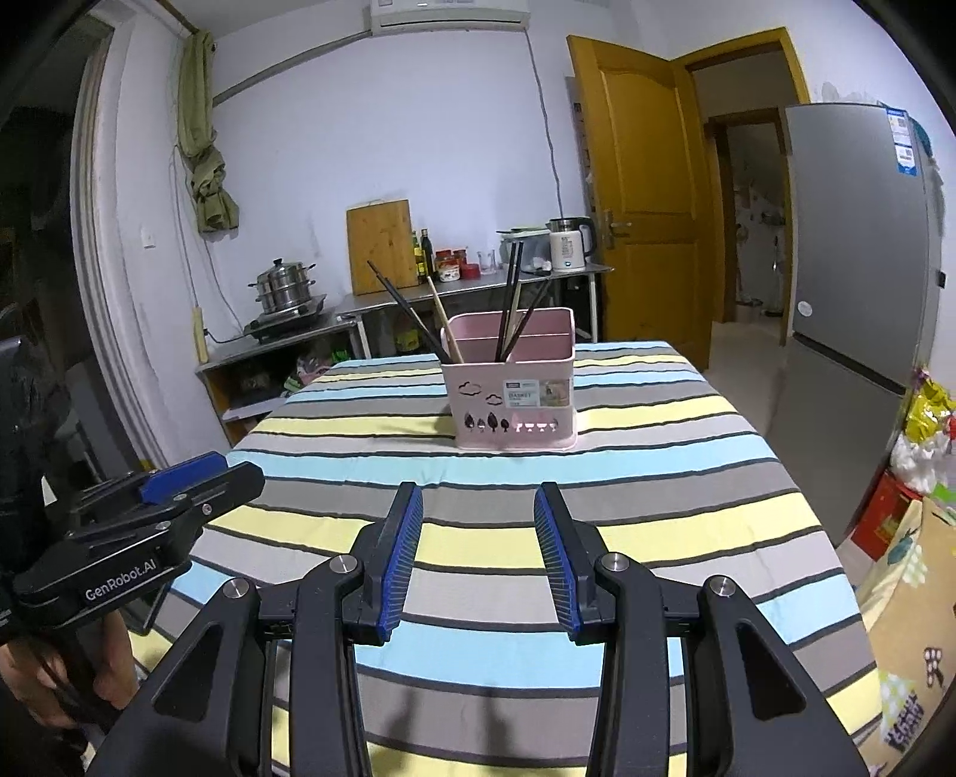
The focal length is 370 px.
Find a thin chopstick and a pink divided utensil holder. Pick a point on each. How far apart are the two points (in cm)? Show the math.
Thin chopstick: pixel (446, 324), depth ≈ 42.1 cm
Pink divided utensil holder: pixel (519, 403), depth ≈ 40.2 cm
Difference in the image plane ≈ 12.2 cm
Depth difference = 42.1 − 40.2 = 1.9 cm
Total distance = √(difference in the image plane² + depth difference²) = √(12.2² + 1.9²) = 12.3 cm
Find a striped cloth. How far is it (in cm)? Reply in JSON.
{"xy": [479, 686], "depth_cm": 18.7}
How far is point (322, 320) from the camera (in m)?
1.415
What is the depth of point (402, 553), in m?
0.090
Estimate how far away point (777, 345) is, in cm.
226.6
